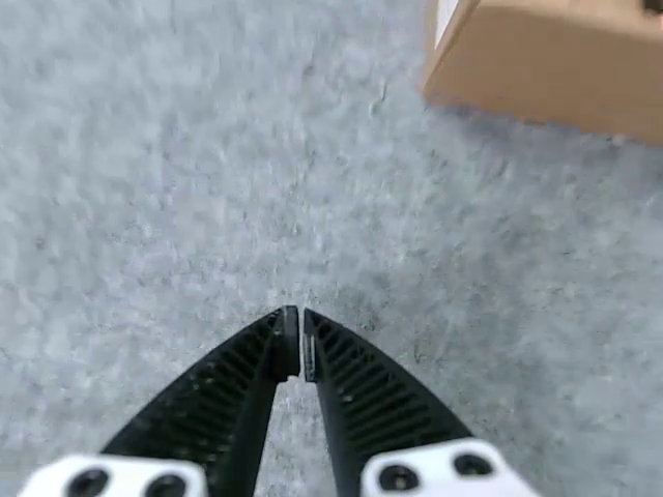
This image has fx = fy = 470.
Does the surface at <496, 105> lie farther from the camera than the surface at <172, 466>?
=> Yep
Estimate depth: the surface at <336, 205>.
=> 196 millimeters
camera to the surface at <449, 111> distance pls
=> 208 millimeters
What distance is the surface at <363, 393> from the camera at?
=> 96 millimeters
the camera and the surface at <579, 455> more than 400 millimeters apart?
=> Nope
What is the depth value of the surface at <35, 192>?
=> 193 millimeters
